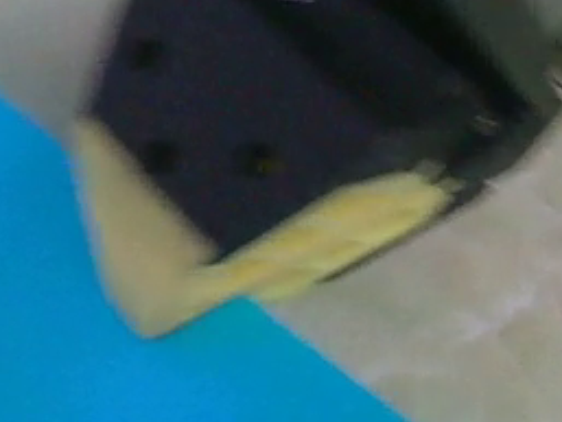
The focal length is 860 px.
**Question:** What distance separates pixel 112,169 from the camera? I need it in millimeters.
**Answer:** 145 millimeters

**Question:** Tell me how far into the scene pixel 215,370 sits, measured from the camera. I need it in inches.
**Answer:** 6.9 inches

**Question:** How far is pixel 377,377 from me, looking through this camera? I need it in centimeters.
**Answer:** 18.8 centimeters

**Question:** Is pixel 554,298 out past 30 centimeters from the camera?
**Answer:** no

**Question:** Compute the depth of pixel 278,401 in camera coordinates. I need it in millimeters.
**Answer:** 173 millimeters

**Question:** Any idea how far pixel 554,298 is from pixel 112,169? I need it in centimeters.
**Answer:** 11.1 centimeters

